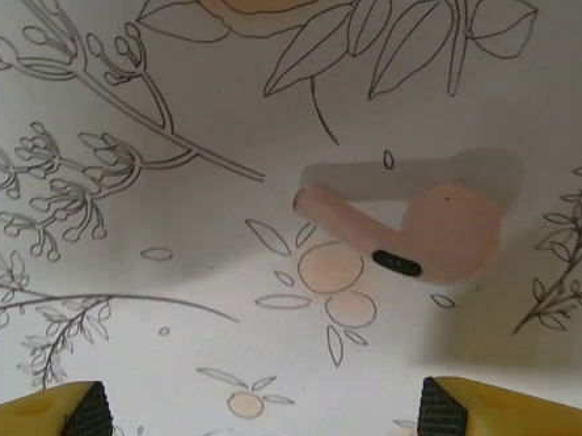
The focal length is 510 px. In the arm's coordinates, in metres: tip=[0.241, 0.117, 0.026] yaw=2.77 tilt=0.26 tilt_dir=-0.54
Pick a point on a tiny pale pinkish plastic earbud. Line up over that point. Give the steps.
Tiny pale pinkish plastic earbud: at (446, 241)
Spot straight below the gripper: (284, 347)
Error right in the image ≈ 0.029 m
Error up in the image ≈ 0.028 m
Image right, in the arm's axes = (cos(yaw), sin(yaw)) = (cos(2.77), sin(2.77)) = (-0.932, 0.363)
Image up, in the arm's axes = (-sin(yaw), cos(yaw)) = (-0.363, -0.932)
Move = error right · image right + error up · image up = 0.029 · (-0.932, 0.363) + 0.028 · (-0.363, -0.932) = (-0.037, -0.016) m
Target = tip + move = (0.241, 0.117) + (-0.037, -0.016) = (0.204, 0.101) m
Length of the move = √((-0.037)² + (-0.016)²) = 0.040 m
Already lined up (within 0.02 m)? 0.040 ≥ 0.02, so no
